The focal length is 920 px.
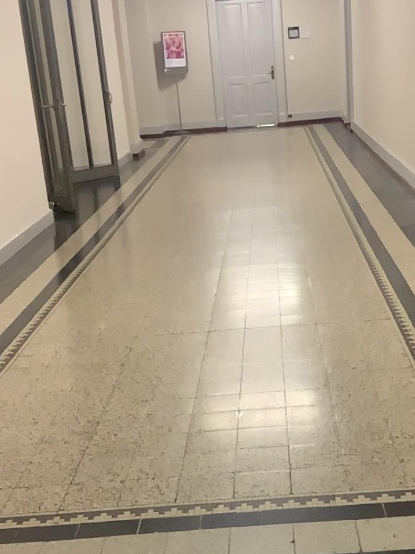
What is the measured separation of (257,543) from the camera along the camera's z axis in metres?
2.78

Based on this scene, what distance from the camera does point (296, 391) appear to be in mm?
3969

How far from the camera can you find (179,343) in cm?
476

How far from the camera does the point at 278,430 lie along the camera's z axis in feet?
11.7

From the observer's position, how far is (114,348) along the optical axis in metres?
4.79

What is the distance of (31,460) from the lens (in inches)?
138

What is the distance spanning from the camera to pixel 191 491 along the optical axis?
10.3ft
